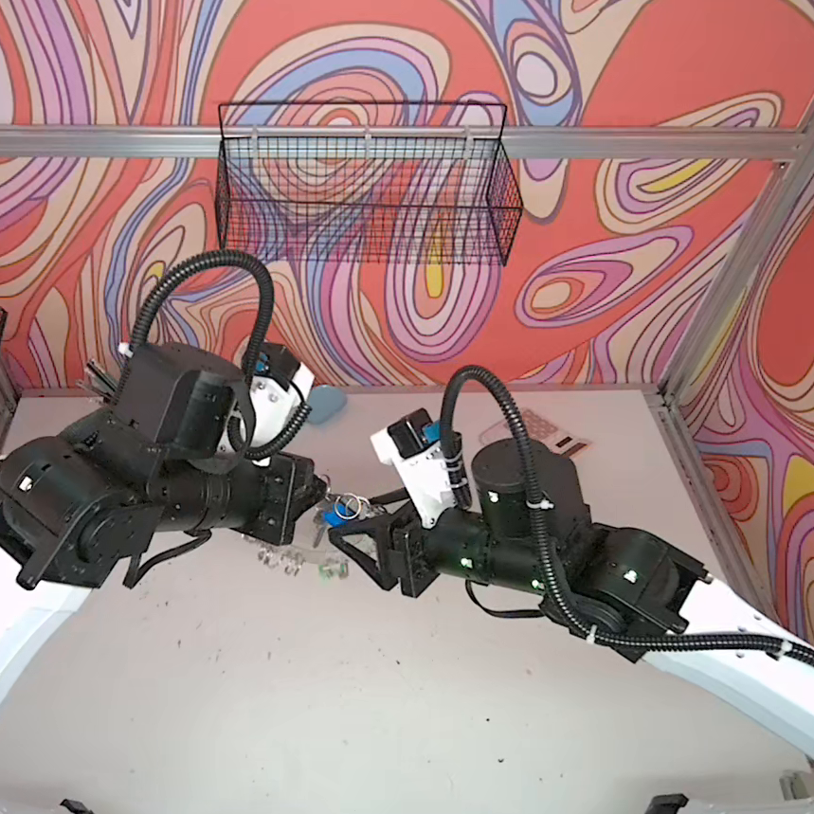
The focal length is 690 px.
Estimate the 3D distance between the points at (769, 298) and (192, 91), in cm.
88.9
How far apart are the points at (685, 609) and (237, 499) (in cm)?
31.4
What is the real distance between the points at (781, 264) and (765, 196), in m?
0.10
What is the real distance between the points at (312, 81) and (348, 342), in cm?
43.1
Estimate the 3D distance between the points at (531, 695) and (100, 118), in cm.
94.9
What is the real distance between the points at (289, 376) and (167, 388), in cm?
15.3
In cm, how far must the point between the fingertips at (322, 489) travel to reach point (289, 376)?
11.8
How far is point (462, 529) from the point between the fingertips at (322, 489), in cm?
12.7
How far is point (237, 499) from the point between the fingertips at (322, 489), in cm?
13.0
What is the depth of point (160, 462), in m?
0.42
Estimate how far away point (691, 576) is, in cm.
48.3
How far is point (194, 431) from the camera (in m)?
0.44
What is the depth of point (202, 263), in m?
0.41
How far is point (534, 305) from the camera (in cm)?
116.6
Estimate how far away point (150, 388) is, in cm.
41.7
